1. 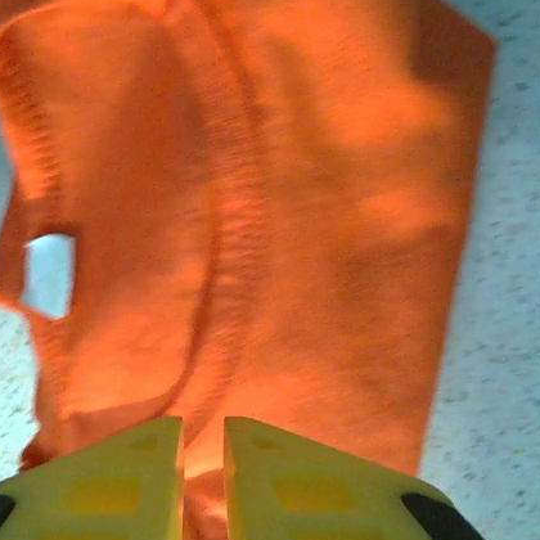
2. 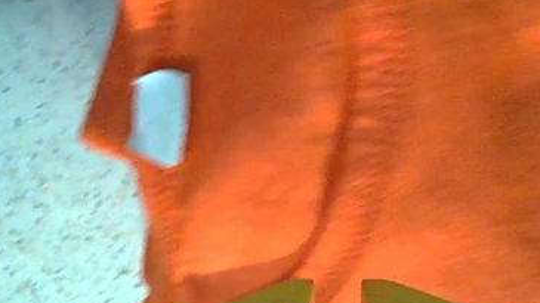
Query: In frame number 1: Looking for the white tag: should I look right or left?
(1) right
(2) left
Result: 2
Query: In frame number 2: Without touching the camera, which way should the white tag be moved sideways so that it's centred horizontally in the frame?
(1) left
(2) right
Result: 2
